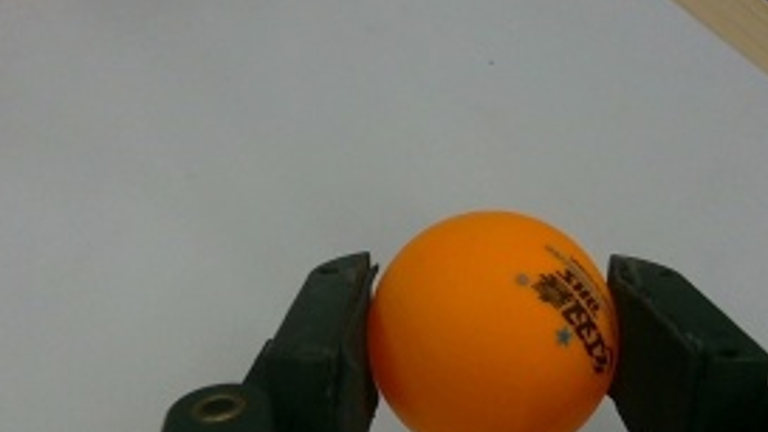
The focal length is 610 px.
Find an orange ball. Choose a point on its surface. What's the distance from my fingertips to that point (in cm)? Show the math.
Where the fingertips would meet: at (487, 314), depth ≈ 11.2 cm
Orange ball: at (492, 314), depth ≈ 8.0 cm
Forward = object depth - fingertip depth = 8.0 - 11.2 = -3.2 cm
Right of the fingertips ≈ -0.2 cm
Down from the fingertips ≈ -0.2 cm
Distance = √(forward² + right² + down²) = √((-3.2)² + (-0.2)² + (-0.2)²) = 3.2 cm
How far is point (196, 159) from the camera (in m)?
0.195
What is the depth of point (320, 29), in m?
0.235
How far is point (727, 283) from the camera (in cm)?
21.5
